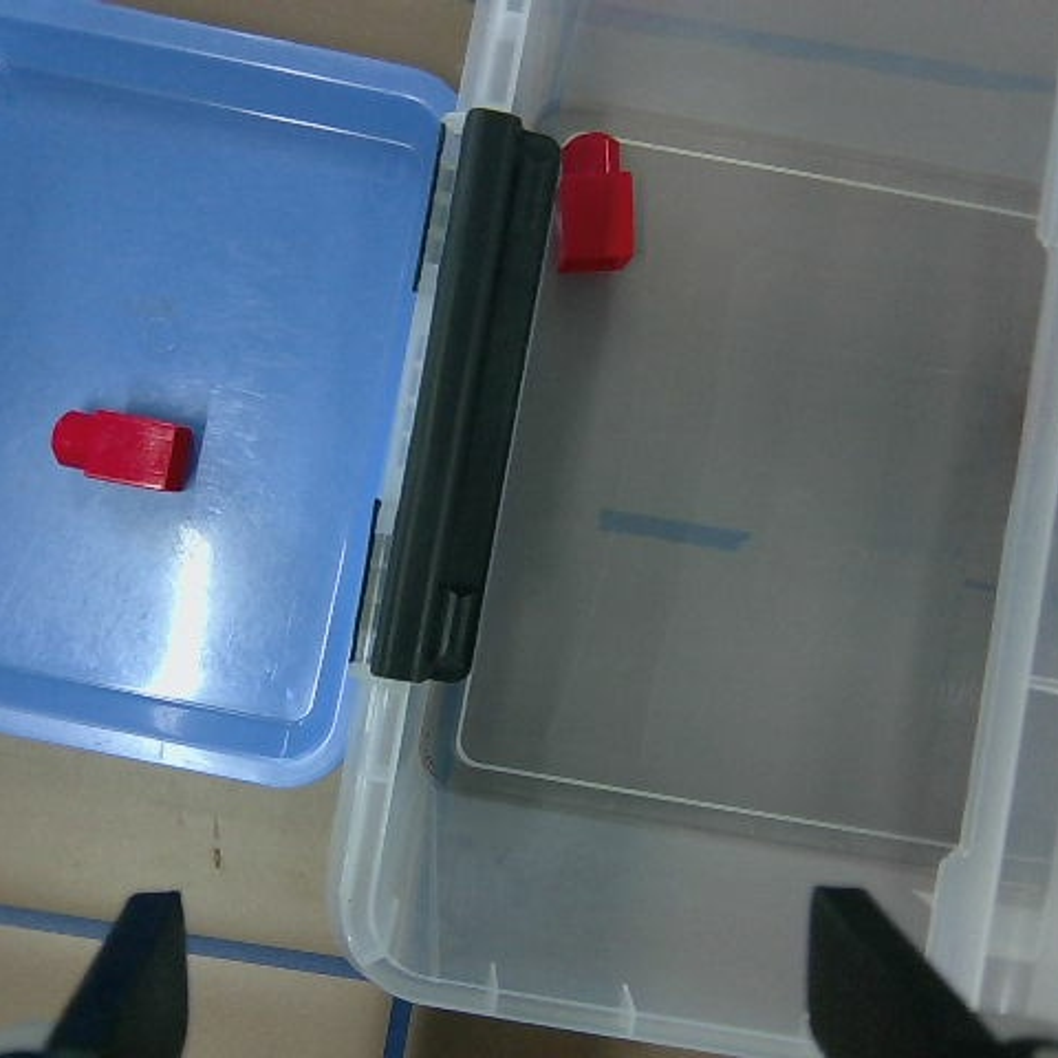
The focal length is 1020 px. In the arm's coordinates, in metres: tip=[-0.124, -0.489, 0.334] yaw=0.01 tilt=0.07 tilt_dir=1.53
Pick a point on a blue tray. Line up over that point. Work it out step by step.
Blue tray: pixel (146, 214)
Where the gripper would land: (461, 691)
Error right in the image ~ -0.143 m
Error up in the image ~ 0.198 m
Image right, in the arm's axes = (cos(yaw), sin(yaw)) = (cos(0.01), sin(0.01)) = (1.000, 0.010)
Image up, in the arm's axes = (-sin(yaw), cos(yaw)) = (-0.010, 1.000)
Move = error right * image right + error up * image up = -0.143 * (1.000, 0.010) + 0.198 * (-0.010, 1.000) = (-0.145, 0.197) m
Target = tip + move = (-0.124, -0.489) + (-0.145, 0.197) = (-0.269, -0.292) m
Distance to move = sqrt((-0.145)**2 + 0.197**2) = 0.245 m
Lined up before moving (within 0.02 m)? 0.245 >= 0.02, so no
